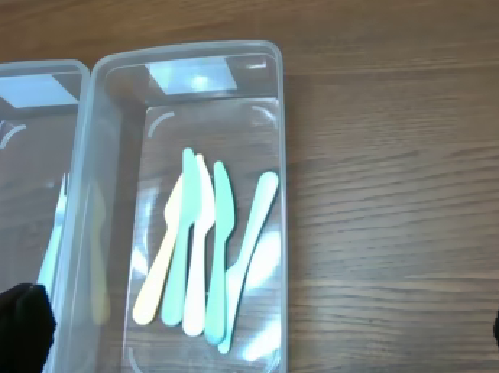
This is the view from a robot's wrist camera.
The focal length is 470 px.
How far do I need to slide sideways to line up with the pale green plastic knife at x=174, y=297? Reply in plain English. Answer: For the fingers to line up with the pale green plastic knife at x=174, y=297, the hand should shift 0.093 m to the left.
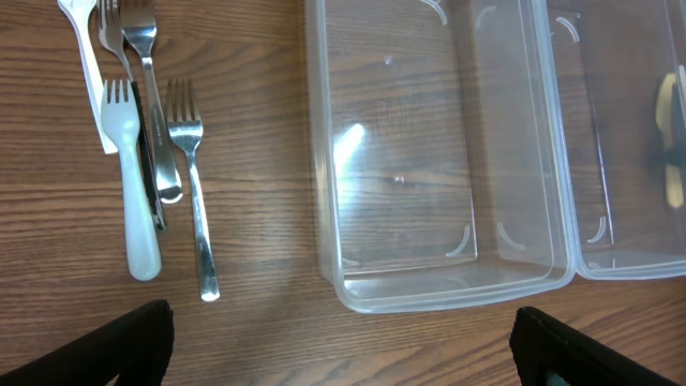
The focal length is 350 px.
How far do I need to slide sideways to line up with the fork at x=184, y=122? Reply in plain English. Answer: For the fingers to line up with the fork at x=184, y=122, the hand should shift 0.127 m to the left.
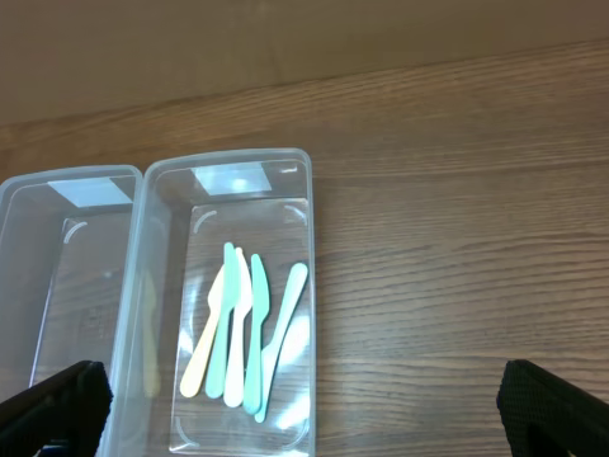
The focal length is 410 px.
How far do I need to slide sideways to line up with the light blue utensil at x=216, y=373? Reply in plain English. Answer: For the fingers to line up with the light blue utensil at x=216, y=373, the hand should shift 0.093 m to the left.
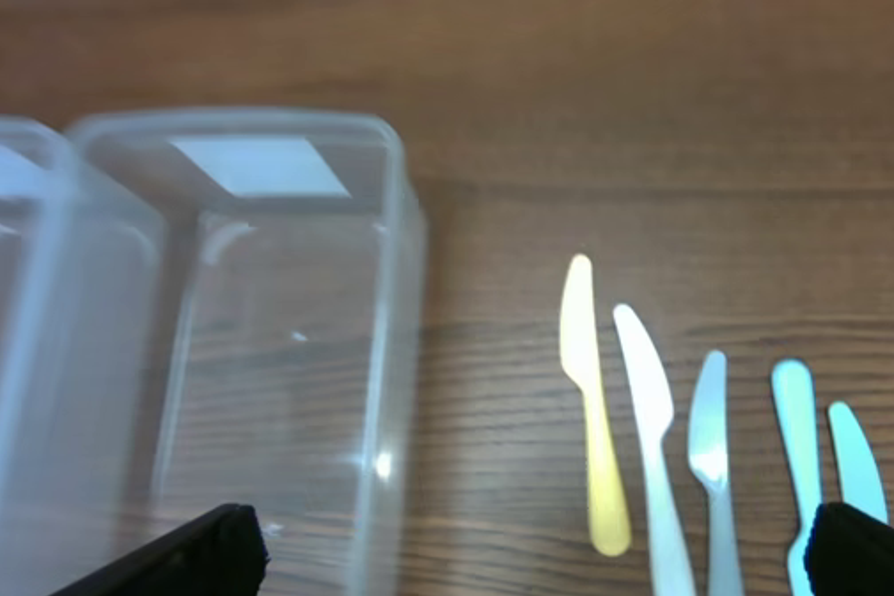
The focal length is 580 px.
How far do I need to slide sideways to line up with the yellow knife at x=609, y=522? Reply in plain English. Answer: For the fingers to line up with the yellow knife at x=609, y=522, the hand should shift 0.046 m to the right.
